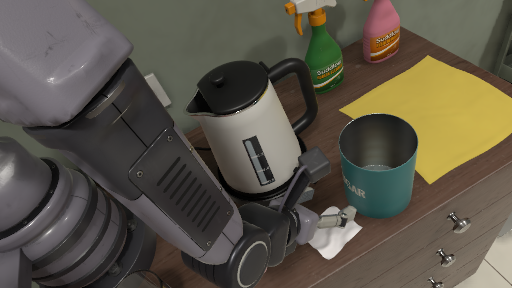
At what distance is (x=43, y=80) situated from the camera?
13.2 cm

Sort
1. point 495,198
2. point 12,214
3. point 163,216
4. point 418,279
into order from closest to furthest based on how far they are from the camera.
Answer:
point 163,216 < point 12,214 < point 495,198 < point 418,279

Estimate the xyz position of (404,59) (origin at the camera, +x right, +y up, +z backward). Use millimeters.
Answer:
(334, 190, -764)

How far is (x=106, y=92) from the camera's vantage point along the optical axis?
15.2 centimetres

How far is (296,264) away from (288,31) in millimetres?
500

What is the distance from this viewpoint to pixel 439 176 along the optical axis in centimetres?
56.3

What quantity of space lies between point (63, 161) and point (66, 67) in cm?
67.7

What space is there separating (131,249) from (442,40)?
1.015 meters

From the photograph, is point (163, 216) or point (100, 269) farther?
point (100, 269)

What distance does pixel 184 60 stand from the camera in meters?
0.701

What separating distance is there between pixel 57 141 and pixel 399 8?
915 mm

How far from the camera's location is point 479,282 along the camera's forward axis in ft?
3.749

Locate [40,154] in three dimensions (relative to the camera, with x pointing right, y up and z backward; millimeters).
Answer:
(-439, -21, -692)

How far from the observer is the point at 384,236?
525mm

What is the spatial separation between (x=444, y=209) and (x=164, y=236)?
1.711ft

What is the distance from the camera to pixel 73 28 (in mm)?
143

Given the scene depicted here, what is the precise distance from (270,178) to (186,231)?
0.366 m

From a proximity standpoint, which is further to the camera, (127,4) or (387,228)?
(127,4)

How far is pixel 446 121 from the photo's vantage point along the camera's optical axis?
2.061 feet

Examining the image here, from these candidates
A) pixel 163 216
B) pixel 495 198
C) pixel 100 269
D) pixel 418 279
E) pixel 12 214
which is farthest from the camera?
pixel 418 279

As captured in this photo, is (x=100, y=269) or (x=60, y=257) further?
(x=100, y=269)

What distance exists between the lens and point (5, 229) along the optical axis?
0.433 meters

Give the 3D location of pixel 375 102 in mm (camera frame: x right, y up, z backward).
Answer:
(248, 86, -704)
